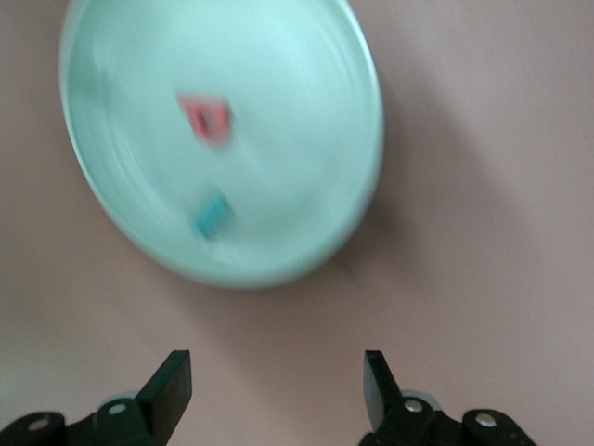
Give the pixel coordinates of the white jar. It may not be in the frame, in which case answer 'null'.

null

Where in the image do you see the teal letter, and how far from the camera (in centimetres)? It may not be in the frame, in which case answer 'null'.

column 212, row 214, 25 cm

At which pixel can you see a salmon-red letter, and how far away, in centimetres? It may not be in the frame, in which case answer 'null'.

column 206, row 117, 23 cm

